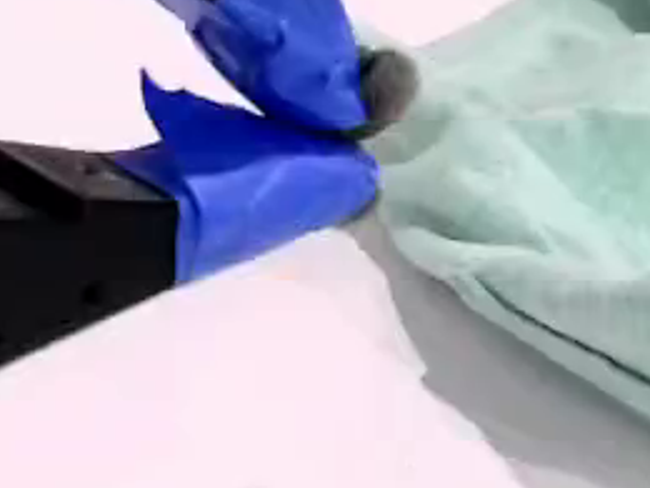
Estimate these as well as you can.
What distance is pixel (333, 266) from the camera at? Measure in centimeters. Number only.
19.0
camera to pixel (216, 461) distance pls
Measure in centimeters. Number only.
15.8
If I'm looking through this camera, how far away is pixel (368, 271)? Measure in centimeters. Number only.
18.7
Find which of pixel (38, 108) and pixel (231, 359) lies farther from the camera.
pixel (38, 108)
